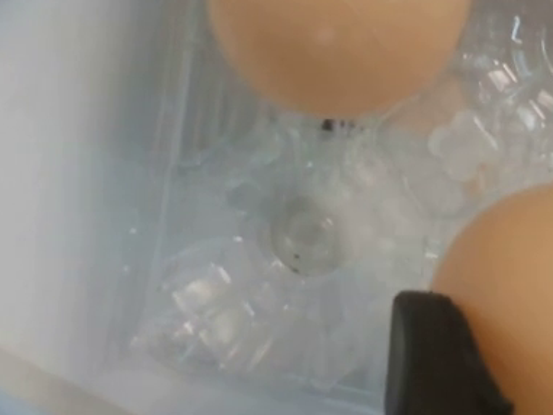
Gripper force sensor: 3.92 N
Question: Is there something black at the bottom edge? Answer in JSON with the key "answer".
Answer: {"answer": "yes"}

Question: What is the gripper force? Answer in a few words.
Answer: 3.92 N

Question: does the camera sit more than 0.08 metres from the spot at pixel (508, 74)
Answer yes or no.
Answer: yes

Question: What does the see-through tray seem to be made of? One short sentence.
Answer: It seems to be made of clear plastic.

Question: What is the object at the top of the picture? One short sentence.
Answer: It is a brown egg.

